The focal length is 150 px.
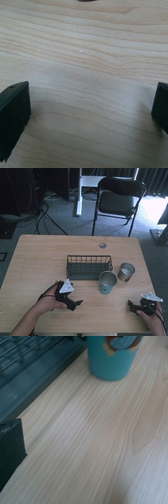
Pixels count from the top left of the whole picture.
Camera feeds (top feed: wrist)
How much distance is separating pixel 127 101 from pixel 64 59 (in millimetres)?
58

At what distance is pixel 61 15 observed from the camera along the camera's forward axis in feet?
0.477

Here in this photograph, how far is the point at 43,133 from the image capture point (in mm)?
95

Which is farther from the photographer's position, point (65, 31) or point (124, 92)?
point (65, 31)

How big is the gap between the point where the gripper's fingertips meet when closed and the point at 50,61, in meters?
0.039

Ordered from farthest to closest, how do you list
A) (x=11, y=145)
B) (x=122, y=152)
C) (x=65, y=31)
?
1. (x=65, y=31)
2. (x=122, y=152)
3. (x=11, y=145)

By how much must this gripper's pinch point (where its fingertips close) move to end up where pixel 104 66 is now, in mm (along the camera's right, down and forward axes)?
(13, -20, 8)

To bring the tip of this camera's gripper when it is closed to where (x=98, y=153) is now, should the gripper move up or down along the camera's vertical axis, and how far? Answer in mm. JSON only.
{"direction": "down", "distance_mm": 35}

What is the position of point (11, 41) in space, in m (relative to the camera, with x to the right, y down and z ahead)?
(-0.063, -0.037, 0.128)

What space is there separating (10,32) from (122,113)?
11.7cm

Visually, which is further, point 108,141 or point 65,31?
point 65,31

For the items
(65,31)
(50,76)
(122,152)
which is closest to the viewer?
(122,152)

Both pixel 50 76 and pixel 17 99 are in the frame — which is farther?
pixel 50 76

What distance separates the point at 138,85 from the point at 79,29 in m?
0.072

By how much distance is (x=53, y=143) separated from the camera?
0.304 feet

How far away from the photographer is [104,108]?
0.344 feet

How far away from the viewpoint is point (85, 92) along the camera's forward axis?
0.109 meters

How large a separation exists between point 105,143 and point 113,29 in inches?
3.90

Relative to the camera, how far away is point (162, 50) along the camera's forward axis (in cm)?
13.1

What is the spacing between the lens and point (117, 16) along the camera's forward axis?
0.485 ft

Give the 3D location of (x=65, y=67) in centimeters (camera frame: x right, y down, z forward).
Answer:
(-1.5, -1.3, 11.8)

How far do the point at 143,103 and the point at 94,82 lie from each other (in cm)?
3.7

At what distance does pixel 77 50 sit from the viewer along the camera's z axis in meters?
0.127

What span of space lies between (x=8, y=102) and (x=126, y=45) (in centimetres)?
10.5

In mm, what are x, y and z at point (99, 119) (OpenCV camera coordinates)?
(10, 23, 101)

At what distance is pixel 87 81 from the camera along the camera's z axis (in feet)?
0.372

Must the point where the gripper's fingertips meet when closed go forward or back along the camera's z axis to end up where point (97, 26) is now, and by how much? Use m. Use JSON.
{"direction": "forward", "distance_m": 0.028}
